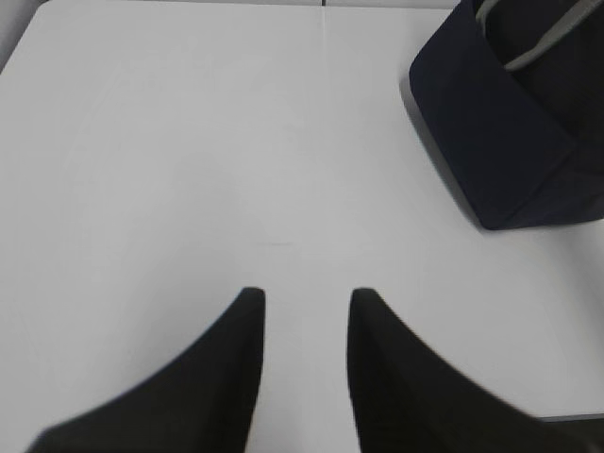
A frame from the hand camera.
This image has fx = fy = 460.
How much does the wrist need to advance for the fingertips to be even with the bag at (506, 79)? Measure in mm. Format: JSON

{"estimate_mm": 316}

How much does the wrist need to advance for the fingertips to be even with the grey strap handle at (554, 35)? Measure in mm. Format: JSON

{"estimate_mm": 286}

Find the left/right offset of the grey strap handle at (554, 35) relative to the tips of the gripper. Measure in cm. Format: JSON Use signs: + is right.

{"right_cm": 19.1}

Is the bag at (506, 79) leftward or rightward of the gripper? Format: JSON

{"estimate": "right"}

